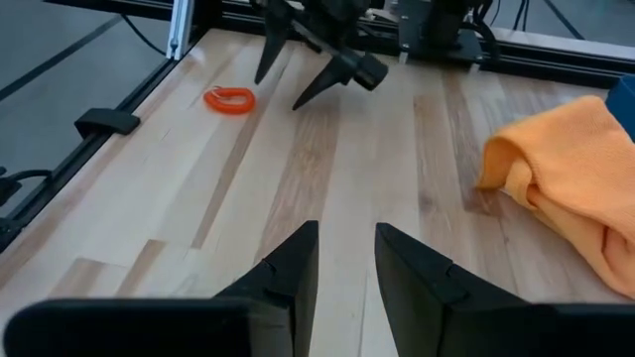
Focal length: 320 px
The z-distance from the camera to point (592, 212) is twenty-five centimetres.
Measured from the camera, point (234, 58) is forty-six centimetres away.
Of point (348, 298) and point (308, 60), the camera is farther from point (308, 60).
